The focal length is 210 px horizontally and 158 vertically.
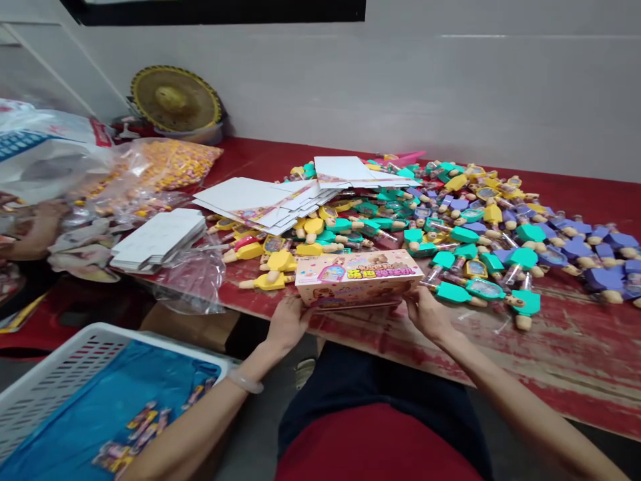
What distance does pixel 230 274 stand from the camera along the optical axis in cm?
62.5

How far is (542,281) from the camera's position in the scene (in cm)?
52.4

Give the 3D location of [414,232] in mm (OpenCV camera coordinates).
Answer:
(286, -32, 612)

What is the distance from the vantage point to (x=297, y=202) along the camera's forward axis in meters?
0.639

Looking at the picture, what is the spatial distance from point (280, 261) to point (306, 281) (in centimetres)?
23.8

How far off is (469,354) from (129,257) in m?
0.826

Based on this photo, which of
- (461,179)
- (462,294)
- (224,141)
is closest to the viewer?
(462,294)

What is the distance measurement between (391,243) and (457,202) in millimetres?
307

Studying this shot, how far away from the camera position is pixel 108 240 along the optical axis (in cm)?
71.9

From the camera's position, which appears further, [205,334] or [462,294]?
[205,334]

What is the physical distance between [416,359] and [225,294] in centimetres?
49.5

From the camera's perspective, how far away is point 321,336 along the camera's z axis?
0.477m

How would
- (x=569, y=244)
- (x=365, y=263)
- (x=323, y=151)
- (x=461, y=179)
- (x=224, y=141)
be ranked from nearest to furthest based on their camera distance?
(x=365, y=263), (x=569, y=244), (x=461, y=179), (x=323, y=151), (x=224, y=141)

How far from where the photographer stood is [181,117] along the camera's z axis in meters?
1.180

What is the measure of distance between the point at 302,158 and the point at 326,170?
14.08 inches

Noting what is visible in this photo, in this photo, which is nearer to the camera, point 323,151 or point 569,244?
point 569,244

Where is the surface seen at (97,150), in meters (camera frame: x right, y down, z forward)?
(-0.889, -0.478, 0.943)

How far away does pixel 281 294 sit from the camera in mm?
566

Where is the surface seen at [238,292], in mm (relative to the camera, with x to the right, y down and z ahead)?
(-214, 182, 581)

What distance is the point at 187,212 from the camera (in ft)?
2.383

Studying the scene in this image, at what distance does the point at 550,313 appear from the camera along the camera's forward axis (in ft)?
1.513

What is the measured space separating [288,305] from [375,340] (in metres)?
0.226

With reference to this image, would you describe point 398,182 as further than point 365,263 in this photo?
Yes
